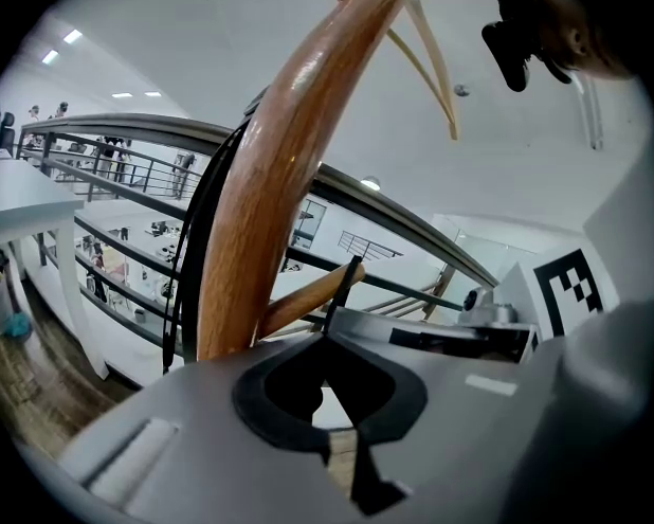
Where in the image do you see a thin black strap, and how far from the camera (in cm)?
[344, 284], 12.4 cm

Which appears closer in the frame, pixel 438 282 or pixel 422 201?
pixel 438 282

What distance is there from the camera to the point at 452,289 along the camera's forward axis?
278.4 cm

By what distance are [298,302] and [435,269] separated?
310.8 centimetres

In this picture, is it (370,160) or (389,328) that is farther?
(370,160)

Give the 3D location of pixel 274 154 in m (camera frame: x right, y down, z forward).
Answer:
(-0.026, -0.053, 0.067)

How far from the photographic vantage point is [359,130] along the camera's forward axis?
2742mm

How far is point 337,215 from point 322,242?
129.1cm

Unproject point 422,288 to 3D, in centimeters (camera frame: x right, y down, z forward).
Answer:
(163.9, 46.5, 250.0)

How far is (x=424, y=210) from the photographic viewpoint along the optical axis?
11.167 ft

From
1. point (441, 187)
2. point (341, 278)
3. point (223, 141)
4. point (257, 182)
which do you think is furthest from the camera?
point (441, 187)

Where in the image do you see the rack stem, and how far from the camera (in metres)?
(266, 198), 0.073 metres

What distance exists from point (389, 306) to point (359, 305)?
53.0 centimetres

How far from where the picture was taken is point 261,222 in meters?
0.076

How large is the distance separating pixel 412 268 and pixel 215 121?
5.274 meters

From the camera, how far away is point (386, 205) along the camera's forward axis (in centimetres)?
41.0

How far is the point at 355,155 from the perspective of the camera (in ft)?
11.721

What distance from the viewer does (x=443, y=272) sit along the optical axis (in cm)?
245.9

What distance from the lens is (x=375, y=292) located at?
7.825ft
